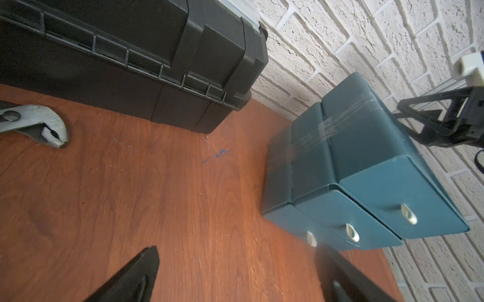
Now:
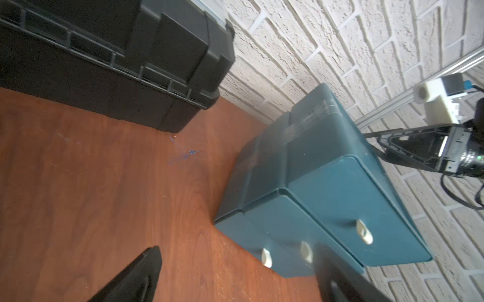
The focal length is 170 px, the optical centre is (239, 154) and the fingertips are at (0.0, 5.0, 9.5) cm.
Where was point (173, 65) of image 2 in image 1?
[211, 71]
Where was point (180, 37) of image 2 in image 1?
[219, 45]
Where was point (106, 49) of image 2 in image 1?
[155, 63]
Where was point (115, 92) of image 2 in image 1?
[159, 100]
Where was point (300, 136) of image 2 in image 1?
[342, 132]
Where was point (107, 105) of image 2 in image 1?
[151, 111]
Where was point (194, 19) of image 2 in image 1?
[232, 26]
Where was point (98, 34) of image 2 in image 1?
[150, 50]
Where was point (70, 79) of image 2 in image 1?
[124, 91]
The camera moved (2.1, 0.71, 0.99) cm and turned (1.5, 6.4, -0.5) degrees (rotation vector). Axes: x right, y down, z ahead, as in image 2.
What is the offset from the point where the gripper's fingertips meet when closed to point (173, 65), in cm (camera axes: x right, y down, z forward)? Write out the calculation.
Match in image 1: (211, 71)
Lens distortion: small
With the camera's turn undone = (211, 71) rotated by (-1.5, -6.4, 0.5) degrees = (192, 74)
Disparity in x = 192 − 173 = 19 px
Pixels from centre = 192 − 239 = -47 px
Depth = (focal length × move right − pixels from centre × move ahead) / disparity = (170 × 2.1 − (-47) × 0.99) / 19 = (357 − (-46.53)) / 19 = 403.53 / 19 = 21.2 cm
Right of the camera ≈ -8.3 cm
Down from the camera ≈ -10.5 cm
From the fingertips = (right, down, depth) − fingertips = (-8.3, -10.5, 21.2) − (0.0, 5.0, 9.5) = (-8.3, -15.5, 11.7) cm
Between the fingers? no
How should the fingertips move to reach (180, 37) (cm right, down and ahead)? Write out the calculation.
Match in image 1: (219, 45)
Lens distortion: small
With the camera's turn undone = (219, 45) rotated by (-1.5, -6.4, 0.5) degrees = (201, 49)
Disparity in x = 201 − 180 = 21 px
Pixels from centre = 201 − 239 = -38 px
Depth = (focal length × move right − pixels from centre × move ahead) / disparity = (170 × 2.1 − (-38) × 0.99) / 21 = (357 − (-37.62)) / 21 = 394.62 / 21 = 18.8 cm
Right of the camera ≈ -6.5 cm
Down from the camera ≈ -12.2 cm
From the fingertips = (right, down, depth) − fingertips = (-6.5, -12.2, 18.8) − (0.0, 5.0, 9.5) = (-6.5, -17.2, 9.3) cm
Between the fingers? no
